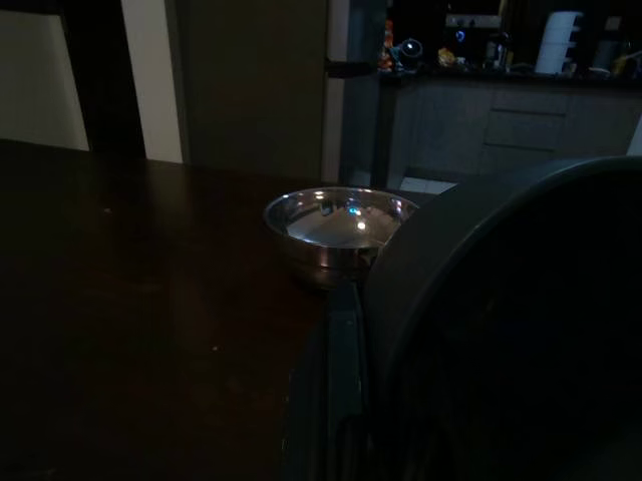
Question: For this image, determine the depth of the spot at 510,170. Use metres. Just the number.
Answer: 0.084

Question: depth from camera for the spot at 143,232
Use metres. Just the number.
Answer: 0.527

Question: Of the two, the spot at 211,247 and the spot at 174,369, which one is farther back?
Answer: spot at 211,247

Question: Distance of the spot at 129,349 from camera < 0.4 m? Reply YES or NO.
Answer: YES

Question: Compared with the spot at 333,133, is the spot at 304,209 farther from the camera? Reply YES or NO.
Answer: NO

